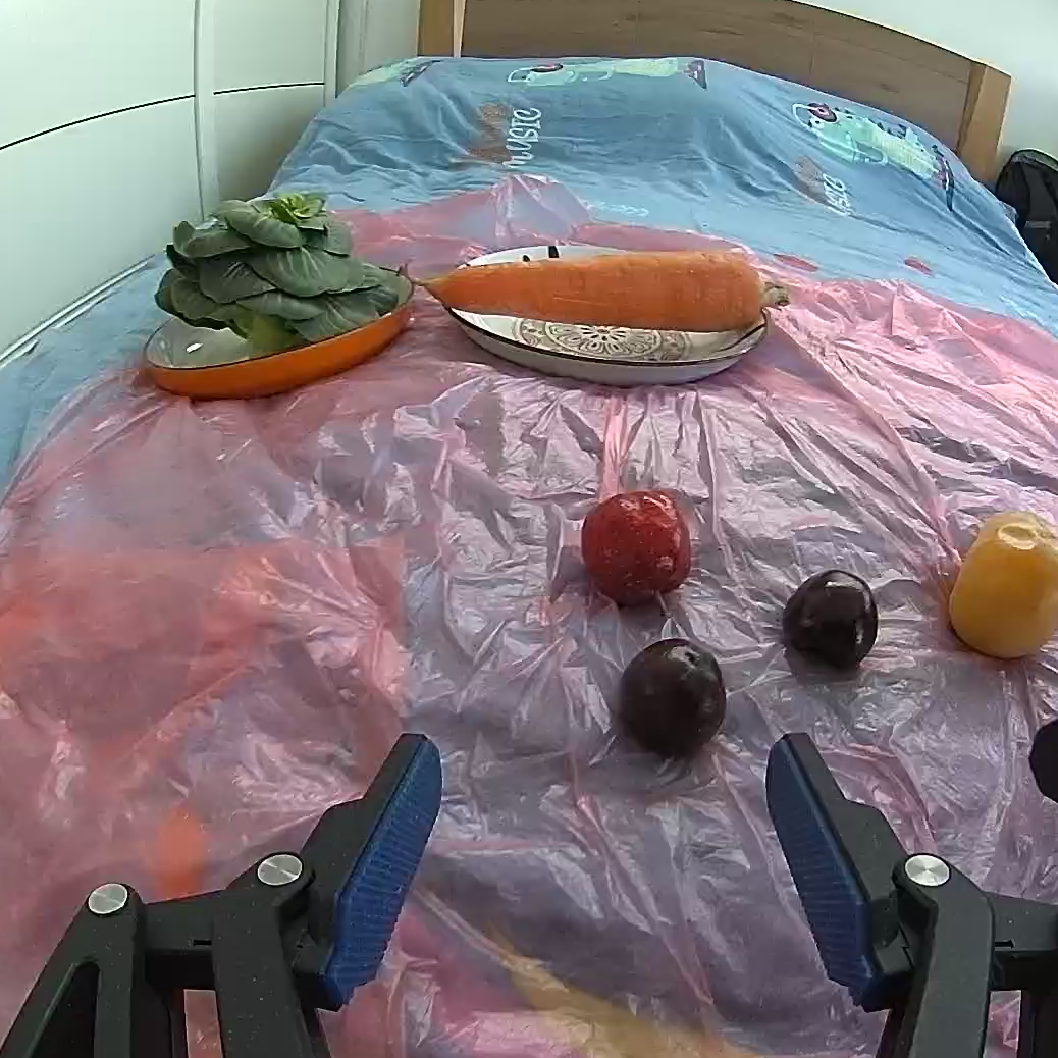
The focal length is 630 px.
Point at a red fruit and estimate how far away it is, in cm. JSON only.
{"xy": [637, 541], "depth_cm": 18.2}
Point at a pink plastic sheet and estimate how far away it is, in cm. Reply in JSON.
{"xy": [213, 605], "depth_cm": 15.6}
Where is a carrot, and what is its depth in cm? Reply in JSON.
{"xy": [677, 287], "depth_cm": 31.1}
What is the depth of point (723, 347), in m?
0.32
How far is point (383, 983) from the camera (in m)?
0.10
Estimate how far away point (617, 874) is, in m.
0.13
